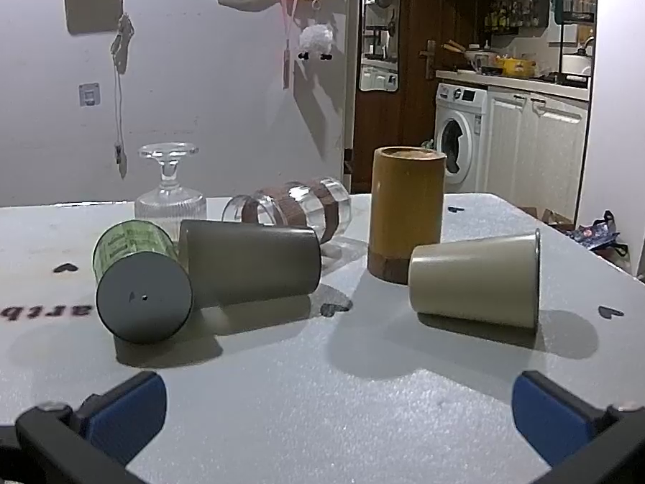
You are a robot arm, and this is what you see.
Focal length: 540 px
Carrying the grey cup at column 254, row 266 to the bamboo cup at column 405, row 212 means a horizontal move to the right in the frame.
With the camera unmoved, the horizontal direction the cream cup at column 477, row 280 must move in to be centred is left.
In the frame, the green-labelled cup at column 142, row 280 relative to the cream cup at column 477, row 280 is on the left.
